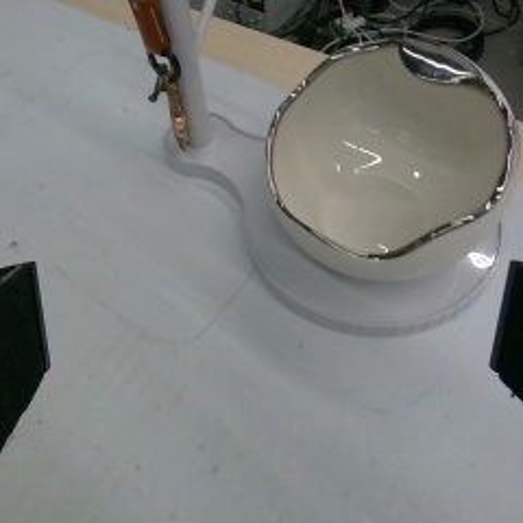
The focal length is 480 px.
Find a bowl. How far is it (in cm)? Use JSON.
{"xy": [393, 144], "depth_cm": 30.2}
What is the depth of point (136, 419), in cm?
28.1
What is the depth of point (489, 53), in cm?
133.5
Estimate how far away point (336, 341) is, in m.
0.291
